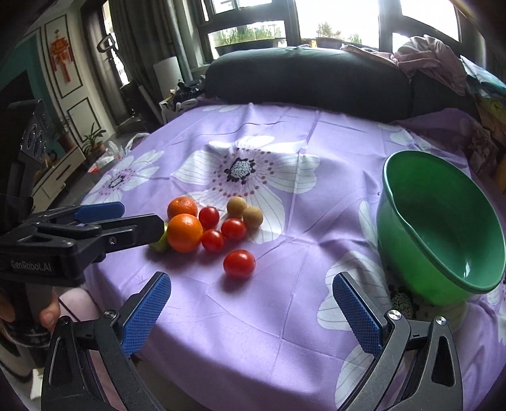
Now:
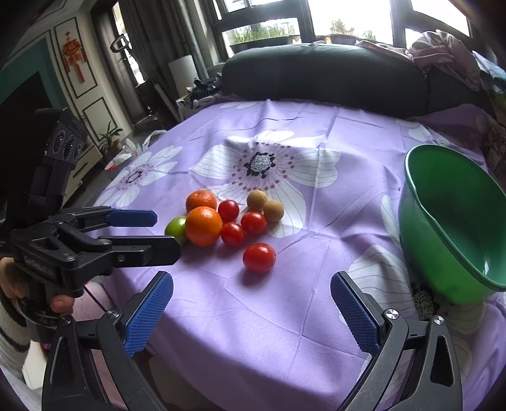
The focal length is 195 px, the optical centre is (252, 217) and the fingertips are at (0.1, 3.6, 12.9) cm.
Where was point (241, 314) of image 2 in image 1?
[223, 319]
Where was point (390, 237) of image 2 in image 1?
[367, 242]
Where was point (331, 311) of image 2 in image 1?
[310, 315]
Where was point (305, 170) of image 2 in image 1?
[284, 176]
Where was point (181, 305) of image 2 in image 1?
[165, 311]
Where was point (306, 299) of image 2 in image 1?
[286, 304]
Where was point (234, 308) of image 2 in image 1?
[216, 313]
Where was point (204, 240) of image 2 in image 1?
[186, 247]
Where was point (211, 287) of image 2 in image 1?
[193, 293]
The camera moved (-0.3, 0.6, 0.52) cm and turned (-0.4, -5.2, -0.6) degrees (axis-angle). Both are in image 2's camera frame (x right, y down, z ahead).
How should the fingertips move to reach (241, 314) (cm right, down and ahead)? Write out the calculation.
Match in image 1: (223, 319)
Lens distortion: too large to triangulate
Estimated depth ≈ 14.8 cm
Right of the camera ≈ -0.9 cm
Down from the camera ≈ 8.1 cm
Offset = (right, down, depth) − fingertips = (-0.9, 8.1, 14.8) − (0.1, 3.6, 12.9) = (-1.0, 4.5, 1.9) cm
Is that point where the fingertips would close? no
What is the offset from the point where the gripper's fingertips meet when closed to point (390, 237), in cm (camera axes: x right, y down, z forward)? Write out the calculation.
Match in image 1: (367, 242)
Lens distortion: too large to triangulate
Estimated depth ≈ 14.5 cm
Right of the camera ≈ 12.6 cm
Down from the camera ≈ 1.8 cm
Offset = (right, down, depth) − fingertips = (12.6, 1.8, 14.5) − (0.1, 3.6, 12.9) = (12.5, -1.8, 1.6) cm
Is that point where the fingertips would close? no
